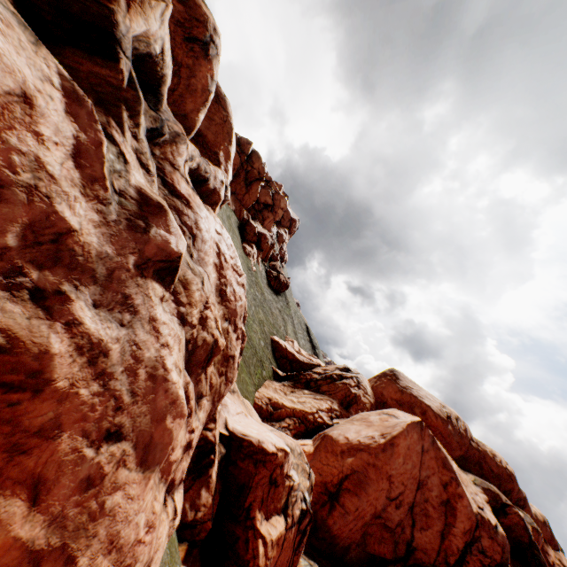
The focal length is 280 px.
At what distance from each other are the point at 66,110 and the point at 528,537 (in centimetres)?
4545

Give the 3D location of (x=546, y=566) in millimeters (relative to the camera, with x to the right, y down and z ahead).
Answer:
(25336, 27301, 27344)

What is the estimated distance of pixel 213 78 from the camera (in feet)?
21.3

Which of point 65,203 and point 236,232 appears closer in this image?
point 65,203

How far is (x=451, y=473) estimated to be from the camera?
80.8 feet

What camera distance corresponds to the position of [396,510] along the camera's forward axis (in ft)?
73.2

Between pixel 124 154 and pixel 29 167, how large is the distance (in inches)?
48.9

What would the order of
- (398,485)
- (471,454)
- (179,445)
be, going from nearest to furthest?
1. (179,445)
2. (398,485)
3. (471,454)

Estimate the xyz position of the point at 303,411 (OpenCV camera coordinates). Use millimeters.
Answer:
(2248, 14436, 31969)

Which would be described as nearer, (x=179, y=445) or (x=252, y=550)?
(x=179, y=445)

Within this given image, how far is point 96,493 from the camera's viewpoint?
3.10m

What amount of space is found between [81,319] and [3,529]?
5.96ft

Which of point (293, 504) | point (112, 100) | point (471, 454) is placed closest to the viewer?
point (112, 100)

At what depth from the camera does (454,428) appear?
35.1 meters

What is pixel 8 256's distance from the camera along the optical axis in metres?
2.32

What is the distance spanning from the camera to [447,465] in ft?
81.8

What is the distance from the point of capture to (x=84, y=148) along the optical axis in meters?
2.75

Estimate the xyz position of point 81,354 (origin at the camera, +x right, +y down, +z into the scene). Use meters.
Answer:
(-1.99, 0.70, 2.79)

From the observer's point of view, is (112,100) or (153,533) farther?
(153,533)

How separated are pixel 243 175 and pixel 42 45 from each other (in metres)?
57.0

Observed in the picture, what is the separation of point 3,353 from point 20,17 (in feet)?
9.03

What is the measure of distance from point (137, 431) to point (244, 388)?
30453mm

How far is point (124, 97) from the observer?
3.36m
